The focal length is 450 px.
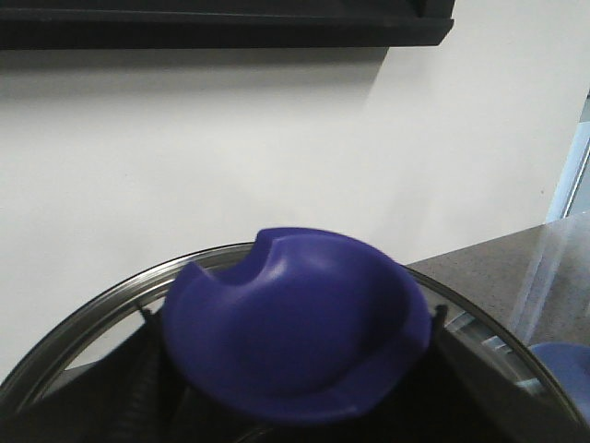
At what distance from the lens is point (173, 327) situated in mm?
92

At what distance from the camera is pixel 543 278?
0.630 metres

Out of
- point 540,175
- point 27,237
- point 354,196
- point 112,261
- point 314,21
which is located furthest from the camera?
point 540,175

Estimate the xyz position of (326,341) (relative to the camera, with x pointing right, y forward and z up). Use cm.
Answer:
(0.7, 10.3, -3.1)

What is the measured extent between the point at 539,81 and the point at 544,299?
28.4 cm

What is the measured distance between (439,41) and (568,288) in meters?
0.404

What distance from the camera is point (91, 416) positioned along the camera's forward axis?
6.4cm

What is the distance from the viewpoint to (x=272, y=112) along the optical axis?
0.433m

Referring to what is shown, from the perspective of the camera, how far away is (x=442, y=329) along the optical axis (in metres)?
0.095

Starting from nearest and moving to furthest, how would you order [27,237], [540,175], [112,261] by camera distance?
[27,237]
[112,261]
[540,175]

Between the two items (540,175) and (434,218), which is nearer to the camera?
(434,218)

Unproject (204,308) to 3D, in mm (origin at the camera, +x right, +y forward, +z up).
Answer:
(-20, 101, -23)

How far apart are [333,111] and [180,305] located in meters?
0.392

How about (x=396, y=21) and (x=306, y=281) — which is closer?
(x=306, y=281)

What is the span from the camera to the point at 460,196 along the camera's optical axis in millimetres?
629

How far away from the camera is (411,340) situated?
92mm

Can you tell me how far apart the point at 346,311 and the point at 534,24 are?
1.896ft

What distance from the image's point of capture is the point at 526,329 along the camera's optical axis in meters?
0.538

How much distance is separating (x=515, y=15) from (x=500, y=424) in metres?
0.577

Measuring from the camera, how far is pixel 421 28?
1.296 feet

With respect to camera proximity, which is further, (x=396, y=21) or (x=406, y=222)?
(x=406, y=222)

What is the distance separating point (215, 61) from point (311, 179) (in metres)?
0.164

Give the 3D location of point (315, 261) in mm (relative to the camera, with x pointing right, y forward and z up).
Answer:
(5, 116, -15)
